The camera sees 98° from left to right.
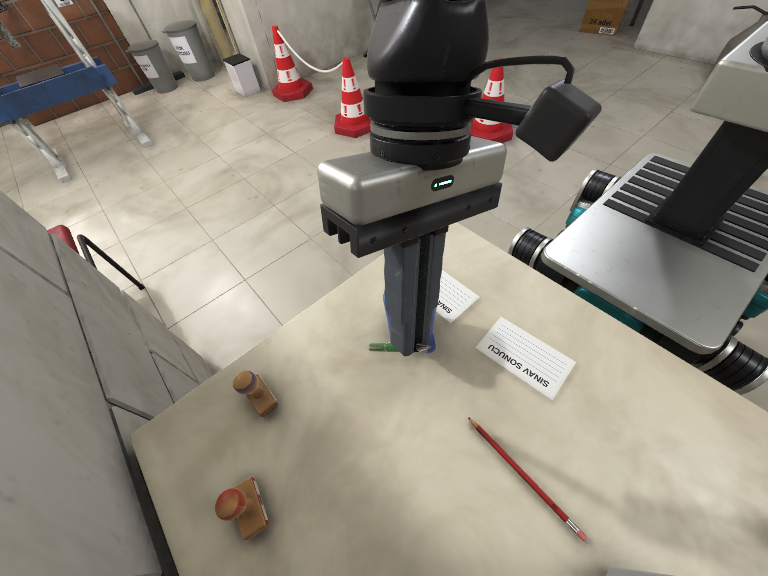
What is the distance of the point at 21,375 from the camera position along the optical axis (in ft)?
1.381

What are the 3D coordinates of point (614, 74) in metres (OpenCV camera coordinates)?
(1.853, -1.717, 2.681)

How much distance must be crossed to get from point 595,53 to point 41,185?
458.2cm

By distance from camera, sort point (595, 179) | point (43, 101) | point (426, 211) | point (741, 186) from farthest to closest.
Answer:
point (43, 101) > point (595, 179) > point (741, 186) > point (426, 211)

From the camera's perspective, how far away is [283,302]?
159.7 cm

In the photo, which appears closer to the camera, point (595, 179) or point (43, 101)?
point (595, 179)

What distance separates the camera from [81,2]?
2803 mm

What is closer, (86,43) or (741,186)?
(741,186)

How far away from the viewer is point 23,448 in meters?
0.352

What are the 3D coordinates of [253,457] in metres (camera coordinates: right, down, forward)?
(-0.181, 0.235, 0.463)

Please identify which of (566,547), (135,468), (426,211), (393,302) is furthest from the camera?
(135,468)

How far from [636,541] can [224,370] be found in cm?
59.1

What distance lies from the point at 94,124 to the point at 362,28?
2621mm

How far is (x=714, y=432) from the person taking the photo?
0.433m

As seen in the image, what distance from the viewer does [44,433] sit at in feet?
1.282

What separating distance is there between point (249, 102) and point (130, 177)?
120.0 centimetres

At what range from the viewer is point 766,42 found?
49.6 centimetres

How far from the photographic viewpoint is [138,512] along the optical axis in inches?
17.37

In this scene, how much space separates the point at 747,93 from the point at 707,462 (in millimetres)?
546

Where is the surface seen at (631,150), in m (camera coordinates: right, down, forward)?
(1.536, -0.853, 2.070)

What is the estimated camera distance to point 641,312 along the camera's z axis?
65.6cm

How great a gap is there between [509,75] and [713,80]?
109.70 inches
